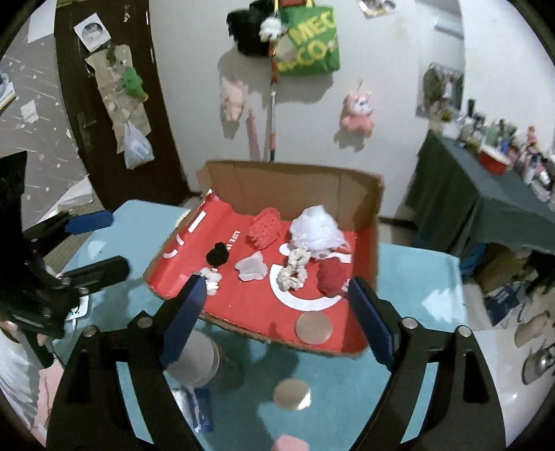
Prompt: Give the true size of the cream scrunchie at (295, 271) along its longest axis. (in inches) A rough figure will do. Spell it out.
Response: Three inches

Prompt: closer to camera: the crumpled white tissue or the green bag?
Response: The crumpled white tissue

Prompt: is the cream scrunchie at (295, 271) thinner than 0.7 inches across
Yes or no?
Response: No

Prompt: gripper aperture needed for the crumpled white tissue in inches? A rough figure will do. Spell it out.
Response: Two inches

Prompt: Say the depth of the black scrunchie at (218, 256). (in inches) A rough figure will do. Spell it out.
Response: Fifteen inches

